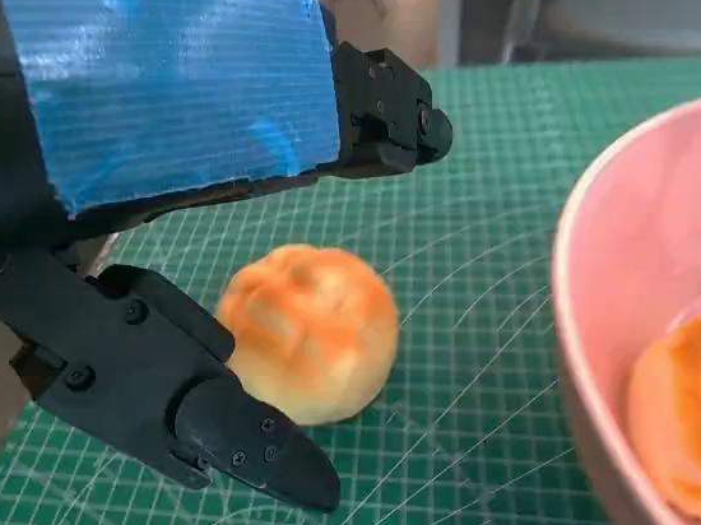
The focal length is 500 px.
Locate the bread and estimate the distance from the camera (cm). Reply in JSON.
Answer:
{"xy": [697, 419], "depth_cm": 14.7}

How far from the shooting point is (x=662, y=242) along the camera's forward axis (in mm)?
195

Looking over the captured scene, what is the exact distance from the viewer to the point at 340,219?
0.932 ft

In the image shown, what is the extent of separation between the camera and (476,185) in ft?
0.959

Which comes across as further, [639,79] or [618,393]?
[639,79]

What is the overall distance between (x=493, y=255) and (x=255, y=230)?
13.1cm

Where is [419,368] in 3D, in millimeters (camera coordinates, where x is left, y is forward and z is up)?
(-30, 220, -47)

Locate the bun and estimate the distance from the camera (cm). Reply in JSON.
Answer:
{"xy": [310, 329], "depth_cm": 17.8}

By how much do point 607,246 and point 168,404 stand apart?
153mm

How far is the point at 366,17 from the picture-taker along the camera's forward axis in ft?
6.282

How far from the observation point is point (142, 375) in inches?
3.16

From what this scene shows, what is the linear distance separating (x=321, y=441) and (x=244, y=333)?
5.8cm

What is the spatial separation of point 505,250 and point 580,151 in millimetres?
95

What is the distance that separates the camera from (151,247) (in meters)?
0.282

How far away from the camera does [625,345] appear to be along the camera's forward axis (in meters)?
0.194

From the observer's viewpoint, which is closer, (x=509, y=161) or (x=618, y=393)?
(x=618, y=393)

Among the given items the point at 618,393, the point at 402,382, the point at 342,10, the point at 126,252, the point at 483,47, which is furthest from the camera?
the point at 342,10

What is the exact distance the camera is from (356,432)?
20.5 cm

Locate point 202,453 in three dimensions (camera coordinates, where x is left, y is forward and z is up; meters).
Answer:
(0.026, 0.087, -0.033)
